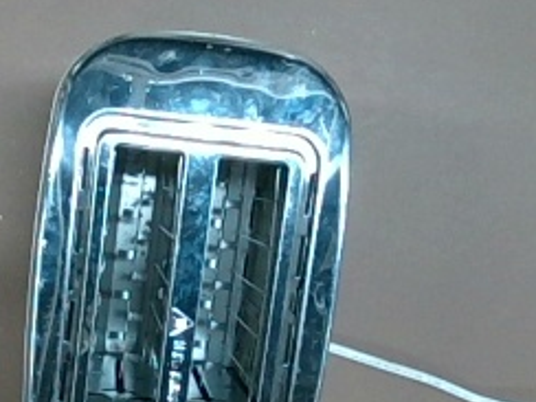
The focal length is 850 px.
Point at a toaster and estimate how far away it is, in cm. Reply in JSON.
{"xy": [187, 304], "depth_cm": 42.5}
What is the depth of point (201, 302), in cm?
43.9
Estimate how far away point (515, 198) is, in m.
0.609
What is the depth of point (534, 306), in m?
0.621
